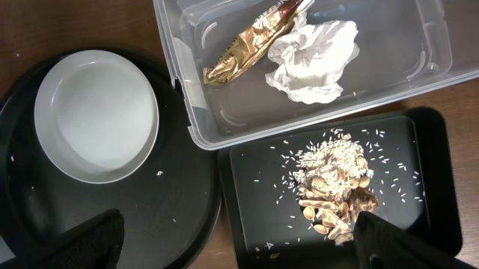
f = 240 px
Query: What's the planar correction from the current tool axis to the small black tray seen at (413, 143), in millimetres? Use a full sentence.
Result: The sideways and vertical offset from the gripper's axis to the small black tray seen at (413, 143) is 231 millimetres to the right and 71 millimetres down.
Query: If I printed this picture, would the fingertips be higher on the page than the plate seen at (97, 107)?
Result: No.
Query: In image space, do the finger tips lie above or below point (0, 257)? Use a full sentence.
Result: The finger tips appear above point (0, 257) in the camera image.
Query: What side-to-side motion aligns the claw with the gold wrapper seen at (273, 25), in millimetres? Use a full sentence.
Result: The lateral offset of the gold wrapper seen at (273, 25) from the gripper fingertips is 43 millimetres to the right.
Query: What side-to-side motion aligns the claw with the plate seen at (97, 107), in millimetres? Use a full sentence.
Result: The lateral offset of the plate seen at (97, 107) from the gripper fingertips is 207 millimetres to the left.
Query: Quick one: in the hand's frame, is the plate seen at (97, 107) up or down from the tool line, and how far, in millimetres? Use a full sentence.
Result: The TCP, moving up or down in the tool frame to center on the plate seen at (97, 107), needs to go 40 millimetres down.
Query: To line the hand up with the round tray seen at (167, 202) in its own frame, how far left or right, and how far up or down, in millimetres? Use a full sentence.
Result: Aligning the claw with the round tray seen at (167, 202) in the gripper frame takes 103 millimetres to the left and 167 millimetres down.
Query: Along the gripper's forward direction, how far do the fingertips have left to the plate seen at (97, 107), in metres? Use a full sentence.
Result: The approach-axis offset between the TCP and the plate seen at (97, 107) is 0.266 metres.
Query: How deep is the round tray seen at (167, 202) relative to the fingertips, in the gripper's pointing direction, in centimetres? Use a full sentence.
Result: Only counting the approach direction, the round tray seen at (167, 202) is forward of the fingertip plane by 20.7 centimetres.
